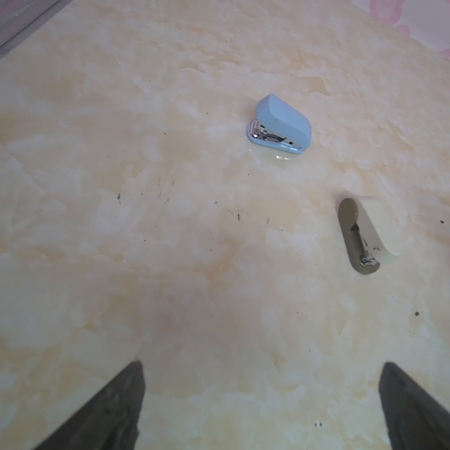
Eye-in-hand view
When swapping the beige stapler located at (367, 226) and the small pale blue stapler located at (280, 127), which object travels toward the right of the frame: the beige stapler located at (367, 226) or the small pale blue stapler located at (280, 127)?

the small pale blue stapler

If the photo is trimmed a little at a time from the bottom, which of the beige stapler located at (367, 226) or the small pale blue stapler located at (280, 127) gets cut off first?

the beige stapler

Someone behind the camera has a finger on the beige stapler located at (367, 226). Should I tell them to slide it right or left to reach the small pale blue stapler located at (280, 127)?

left

Suppose the wrist-camera picture is spun 180 degrees. Of the small pale blue stapler located at (280, 127) or the beige stapler located at (367, 226), which ends up closer to the image's bottom?

the small pale blue stapler

